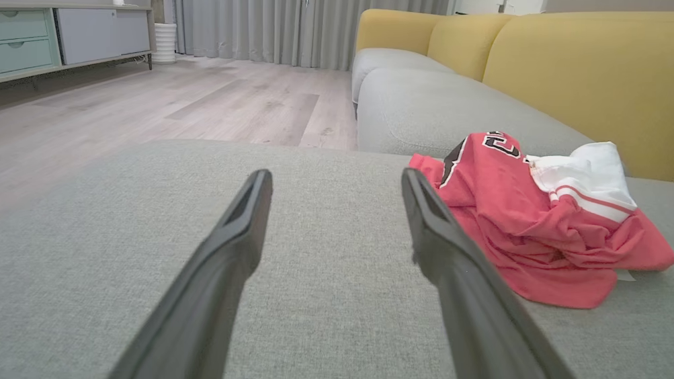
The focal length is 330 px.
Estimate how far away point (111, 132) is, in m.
1.430
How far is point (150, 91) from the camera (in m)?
2.127
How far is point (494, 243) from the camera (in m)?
0.258
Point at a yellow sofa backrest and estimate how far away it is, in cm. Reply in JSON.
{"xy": [646, 78], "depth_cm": 73.7}
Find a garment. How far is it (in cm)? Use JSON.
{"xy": [557, 234], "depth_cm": 23.5}
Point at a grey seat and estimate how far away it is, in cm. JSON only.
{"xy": [423, 109], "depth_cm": 86.1}
